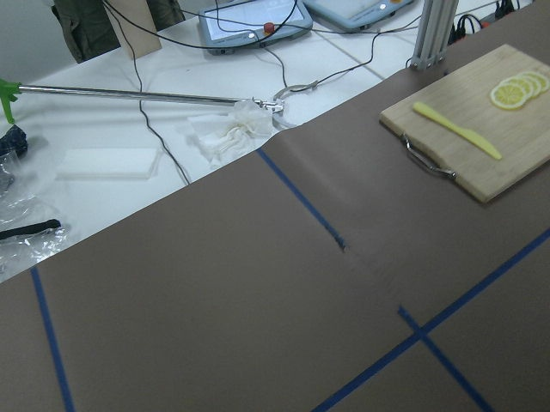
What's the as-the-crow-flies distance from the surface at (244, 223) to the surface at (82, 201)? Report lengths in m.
approx. 0.399 m
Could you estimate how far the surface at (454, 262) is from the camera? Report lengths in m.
approx. 0.549 m
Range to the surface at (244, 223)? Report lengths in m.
approx. 0.618 m
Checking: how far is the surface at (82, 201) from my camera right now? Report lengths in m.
approx. 0.814 m
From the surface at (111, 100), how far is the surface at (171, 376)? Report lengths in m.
approx. 0.756 m
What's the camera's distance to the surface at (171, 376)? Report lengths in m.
approx. 0.493 m
